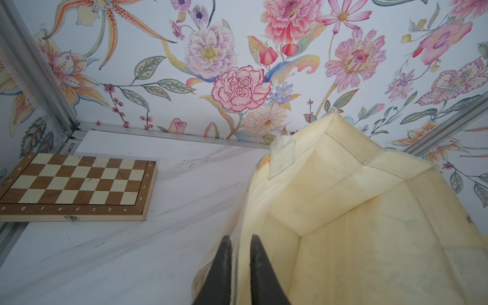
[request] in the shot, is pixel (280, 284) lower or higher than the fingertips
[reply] lower
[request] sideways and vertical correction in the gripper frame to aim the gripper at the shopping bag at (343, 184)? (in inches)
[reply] 5.6 in right and 2.4 in down
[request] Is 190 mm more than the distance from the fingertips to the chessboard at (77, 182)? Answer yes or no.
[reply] no
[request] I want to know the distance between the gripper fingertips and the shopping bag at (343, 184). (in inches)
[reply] 7.9 in
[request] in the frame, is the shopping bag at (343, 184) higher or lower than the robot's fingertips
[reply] higher
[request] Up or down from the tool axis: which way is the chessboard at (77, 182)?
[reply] down
